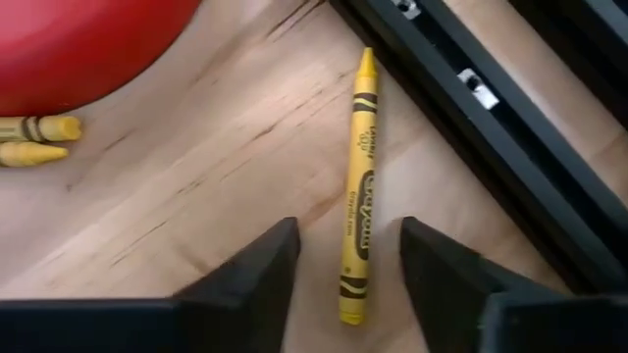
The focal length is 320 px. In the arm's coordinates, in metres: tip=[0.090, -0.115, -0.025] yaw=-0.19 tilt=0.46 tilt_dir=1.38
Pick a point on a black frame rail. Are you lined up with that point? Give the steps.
Black frame rail: at (482, 127)
Going straight down, the gripper lands at: (350, 229)
Error right in the image ≈ 0.039 m
Error up in the image ≈ 0.032 m
Image right, in the arm's axes = (cos(yaw), sin(yaw)) = (cos(-0.19), sin(-0.19)) = (0.982, -0.189)
Image up, in the arm's axes = (-sin(yaw), cos(yaw)) = (0.189, 0.982)
Move = error right * image right + error up * image up = 0.039 * (0.982, -0.189) + 0.032 * (0.189, 0.982) = (0.044, 0.024) m
New position = tip + move = (0.090, -0.115) + (0.044, 0.024) = (0.134, -0.091) m
Length of the move = sqrt(0.044^2 + 0.024^2) = 0.050 m
Lined up (within 0.02 m)? 0.050 >= 0.02, so no
